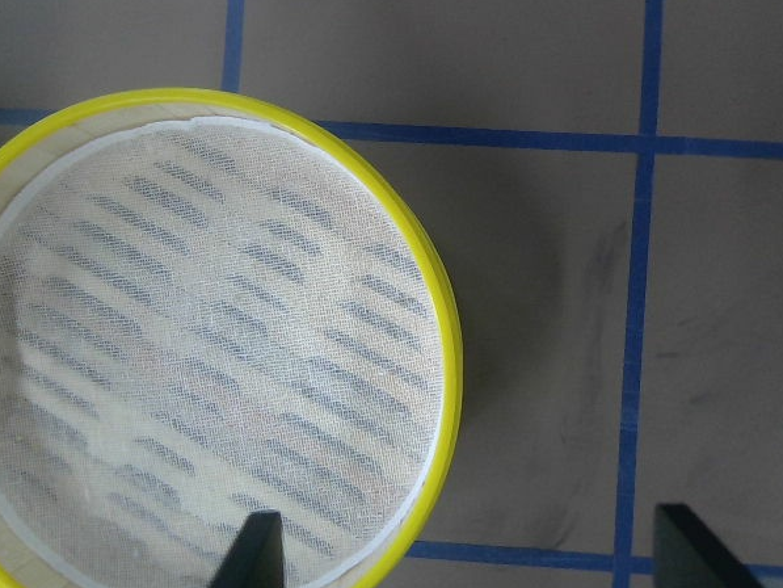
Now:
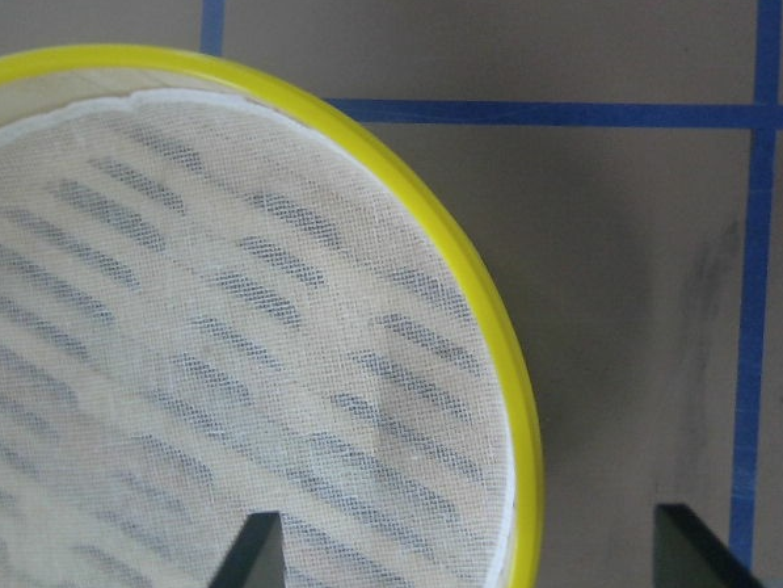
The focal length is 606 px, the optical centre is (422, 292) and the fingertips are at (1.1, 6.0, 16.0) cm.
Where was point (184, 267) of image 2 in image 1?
[222, 239]
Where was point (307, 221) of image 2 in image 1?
[309, 209]
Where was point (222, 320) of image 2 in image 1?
[248, 277]
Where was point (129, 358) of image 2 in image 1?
[181, 303]
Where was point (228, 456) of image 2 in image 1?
[251, 372]
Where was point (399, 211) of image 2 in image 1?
[373, 204]
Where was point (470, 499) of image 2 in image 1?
[419, 402]
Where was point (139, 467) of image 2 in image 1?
[187, 379]
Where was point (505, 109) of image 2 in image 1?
[455, 133]
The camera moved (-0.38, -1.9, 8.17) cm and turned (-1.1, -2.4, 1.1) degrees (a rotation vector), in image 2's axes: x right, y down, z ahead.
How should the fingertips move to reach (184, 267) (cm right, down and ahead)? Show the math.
In image 1: (222, 239)
Lens distortion: small
Without the rotation = (222, 239) rotated by (1.1, 2.4, -1.1) degrees = (248, 232)
Shift in x = 248 - 184 = 64 px
Pixels from centre = 248 - 422 = -174 px
Depth = (focal length · move right - pixels from centre · move ahead) / shift = (606 · (-0.38) - (-174) · 8.17) / 64 = (-230.28 - (-1421.58)) / 64 = 1191.3 / 64 = 18.6 cm
Right of the camera = (x - centre x) · depth / focal length = (184 - 422) · 18.6 / 606 = -7.3 cm
Down from the camera = (y - centre y) · depth / focal length = (267 - 292) · 18.6 / 606 = -0.8 cm
Offset = (right, down, depth) - fingertips = (-7.3, -0.8, 18.6) - (1.1, 6.0, 16.0) = (-8.4, -6.8, 2.6) cm
Is that point where the fingertips would close? no
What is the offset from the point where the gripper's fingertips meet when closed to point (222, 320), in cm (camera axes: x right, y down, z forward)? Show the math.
In image 1: (248, 277)
Lens distortion: small
Without the rotation = (248, 277) rotated by (1.1, 2.4, -1.1) degrees = (275, 269)
Shift in x = 275 - 222 = 53 px
Pixels from centre = 275 - 422 = -147 px
Depth = (focal length · move right - pixels from centre · move ahead) / shift = (606 · (-0.38) - (-147) · 8.17) / 53 = (-230.28 - (-1200.99)) / 53 = 970.71 / 53 = 18.3 cm
Right of the camera = (x - centre x) · depth / focal length = (222 - 422) · 18.3 / 606 = -6.0 cm
Down from the camera = (y - centre y) · depth / focal length = (320 - 292) · 18.3 / 606 = 0.8 cm
Offset = (right, down, depth) - fingertips = (-6.0, 0.8, 18.3) - (1.1, 6.0, 16.0) = (-7.1, -5.2, 2.3) cm
Is that point where the fingertips would close? no
